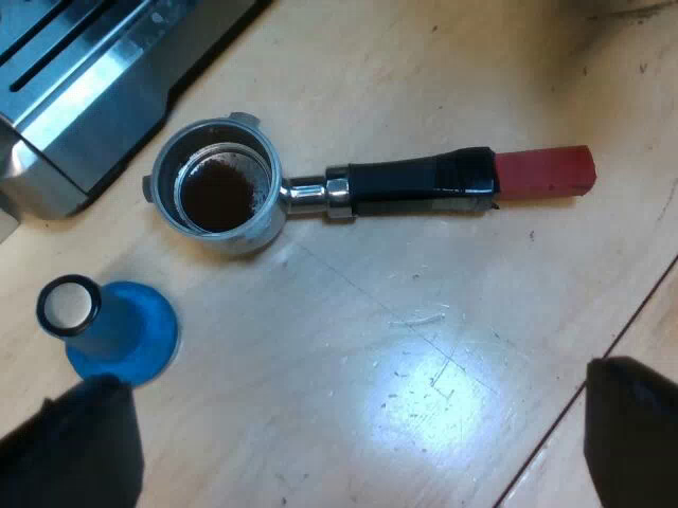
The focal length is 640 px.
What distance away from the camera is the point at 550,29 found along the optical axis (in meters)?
0.361

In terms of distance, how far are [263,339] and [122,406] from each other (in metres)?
0.199

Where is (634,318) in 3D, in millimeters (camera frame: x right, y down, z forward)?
(139, 23, 314)

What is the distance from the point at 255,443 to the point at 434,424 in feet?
0.273

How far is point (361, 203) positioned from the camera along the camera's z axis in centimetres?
31.0

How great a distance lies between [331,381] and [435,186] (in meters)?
0.105

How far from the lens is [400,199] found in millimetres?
307

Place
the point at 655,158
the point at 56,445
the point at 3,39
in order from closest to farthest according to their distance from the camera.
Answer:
the point at 56,445, the point at 3,39, the point at 655,158

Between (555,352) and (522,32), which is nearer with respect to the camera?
(555,352)

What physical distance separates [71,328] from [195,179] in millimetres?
105

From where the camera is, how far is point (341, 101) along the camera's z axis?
13.68 inches

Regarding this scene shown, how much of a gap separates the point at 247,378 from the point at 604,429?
8.41 inches

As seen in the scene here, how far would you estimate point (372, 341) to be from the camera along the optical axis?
310 mm

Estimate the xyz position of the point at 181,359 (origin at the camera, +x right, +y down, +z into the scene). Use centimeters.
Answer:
(-7.9, 4.2, 30.7)

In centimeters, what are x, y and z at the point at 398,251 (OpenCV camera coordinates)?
(2.6, -1.0, 32.3)

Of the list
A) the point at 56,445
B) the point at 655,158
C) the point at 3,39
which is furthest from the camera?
the point at 655,158

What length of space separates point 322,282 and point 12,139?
0.495 feet

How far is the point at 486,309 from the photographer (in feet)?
1.032

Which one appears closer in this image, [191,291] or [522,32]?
[191,291]

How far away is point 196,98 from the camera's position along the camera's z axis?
347mm

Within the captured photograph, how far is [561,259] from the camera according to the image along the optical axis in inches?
12.69

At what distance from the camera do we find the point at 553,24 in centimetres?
36.1
